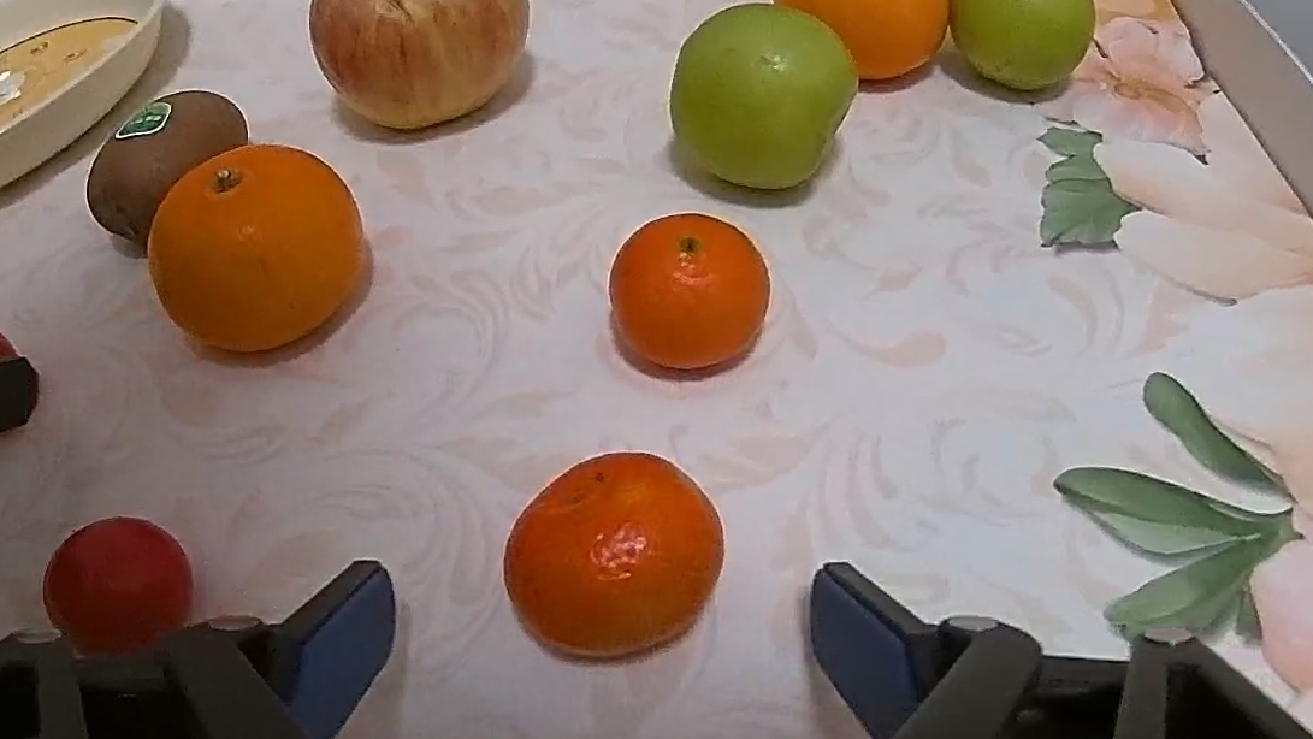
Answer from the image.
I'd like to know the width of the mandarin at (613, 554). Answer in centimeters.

4.0

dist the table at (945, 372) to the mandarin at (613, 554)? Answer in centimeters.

10.2

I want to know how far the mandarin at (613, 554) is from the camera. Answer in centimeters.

14.8

